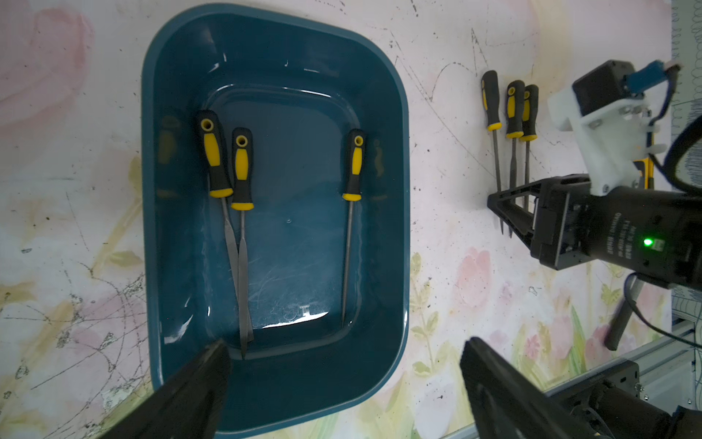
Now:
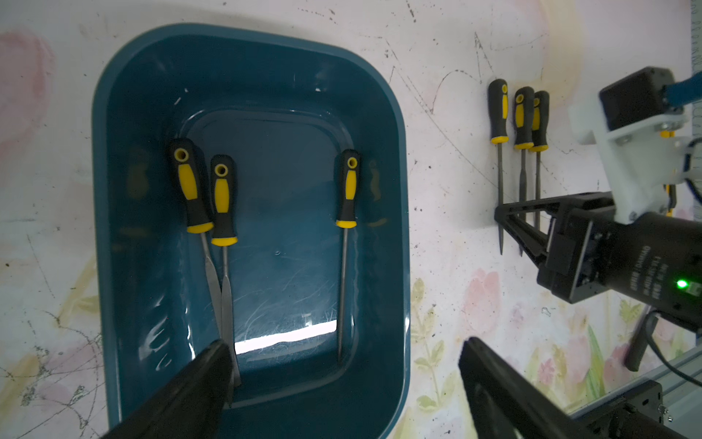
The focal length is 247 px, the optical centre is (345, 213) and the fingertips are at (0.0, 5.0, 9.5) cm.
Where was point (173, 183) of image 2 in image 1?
[199, 151]
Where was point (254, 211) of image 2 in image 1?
[268, 182]
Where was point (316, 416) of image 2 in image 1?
[321, 369]
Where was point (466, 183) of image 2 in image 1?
[461, 167]
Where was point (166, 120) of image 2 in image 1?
[193, 93]
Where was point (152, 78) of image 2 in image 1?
[188, 52]
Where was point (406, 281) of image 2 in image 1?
[406, 253]
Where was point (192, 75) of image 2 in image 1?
[221, 52]
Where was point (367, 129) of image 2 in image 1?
[373, 110]
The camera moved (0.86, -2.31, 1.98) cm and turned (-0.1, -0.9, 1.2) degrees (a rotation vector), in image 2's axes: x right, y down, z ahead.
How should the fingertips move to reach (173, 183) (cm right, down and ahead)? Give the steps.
Match in image 1: (199, 151)
Lens distortion: small
Without the rotation = (199, 151) rotated by (0.1, 0.9, -1.2) degrees = (203, 154)
Parallax in x = 203 - 173 = 30 px
Pixels from centre = 203 - 345 = -142 px
Depth = (focal length * move right - pixels from centre * move ahead) / parallax = (247 * 0.86 - (-142) * 1.98) / 30 = (212.42 - (-281.16)) / 30 = 493.58 / 30 = 16.5 cm
Right of the camera = (x - centre x) * depth / focal length = (173 - 345) * 16.5 / 247 = -11.5 cm
Down from the camera = (y - centre y) * depth / focal length = (183 - 213) * 16.5 / 247 = -2.0 cm
From the fingertips = (right, down, depth) - fingertips = (-11.5, -2.0, 16.5) - (0.0, 5.0, 9.5) = (-11.5, -7.0, 7.0) cm
Would the fingertips close on that exact spot? no
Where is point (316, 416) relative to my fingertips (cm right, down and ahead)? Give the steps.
Match in image 1: (321, 369)
Lens distortion: small
Without the rotation = (321, 369) rotated by (0.1, 0.9, -1.2) degrees = (328, 369)
Parallax in y = 369 - 416 = -47 px
Pixels from centre = 369 - 213 = 156 px
Depth = (focal length * move down - pixels from centre * move ahead) / parallax = (247 * (-2.31) - 156 * 1.98) / (-47) = (-570.57 - 308.88) / (-47) = -879.45 / (-47) = 18.7 cm
Right of the camera: about -2.2 cm
Down from the camera: about 14.4 cm
From the fingertips = (right, down, depth) - fingertips = (-2.2, 14.4, 18.7) - (0.0, 5.0, 9.5) = (-2.2, 9.4, 9.2) cm
Would the fingertips close on that exact spot? no
